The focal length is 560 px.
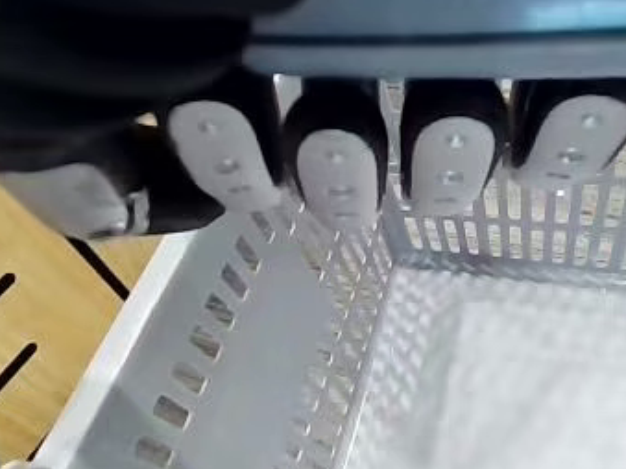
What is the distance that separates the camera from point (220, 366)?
8.59 inches

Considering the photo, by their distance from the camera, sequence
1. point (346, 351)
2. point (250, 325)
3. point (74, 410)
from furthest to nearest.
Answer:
point (346, 351) → point (250, 325) → point (74, 410)

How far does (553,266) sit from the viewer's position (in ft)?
1.114

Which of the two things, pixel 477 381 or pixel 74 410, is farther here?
pixel 477 381

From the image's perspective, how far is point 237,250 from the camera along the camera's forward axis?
0.224 meters

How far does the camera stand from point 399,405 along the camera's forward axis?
1.087ft

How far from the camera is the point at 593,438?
293mm

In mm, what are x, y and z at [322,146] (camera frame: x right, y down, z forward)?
(1, -13, 81)

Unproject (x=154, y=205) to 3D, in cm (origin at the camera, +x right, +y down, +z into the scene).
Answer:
(-2.5, -0.5, 8.9)

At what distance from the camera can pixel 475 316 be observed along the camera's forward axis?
342mm

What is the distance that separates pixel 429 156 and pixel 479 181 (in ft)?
0.041

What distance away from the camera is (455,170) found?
8.7 centimetres

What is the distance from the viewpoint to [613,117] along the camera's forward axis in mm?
73

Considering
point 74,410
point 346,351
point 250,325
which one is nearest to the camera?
point 74,410

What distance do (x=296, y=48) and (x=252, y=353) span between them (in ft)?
0.597

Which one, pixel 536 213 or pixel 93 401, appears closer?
pixel 93 401

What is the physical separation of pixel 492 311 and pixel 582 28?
0.979 feet

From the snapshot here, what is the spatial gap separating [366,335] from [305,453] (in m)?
0.085

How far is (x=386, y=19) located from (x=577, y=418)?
30.0 centimetres

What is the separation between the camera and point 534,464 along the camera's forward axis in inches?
11.66

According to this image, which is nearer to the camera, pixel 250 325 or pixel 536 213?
pixel 250 325

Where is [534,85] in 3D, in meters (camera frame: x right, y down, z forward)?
(0.032, -0.022, 0.079)

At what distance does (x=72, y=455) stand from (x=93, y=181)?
0.107 meters
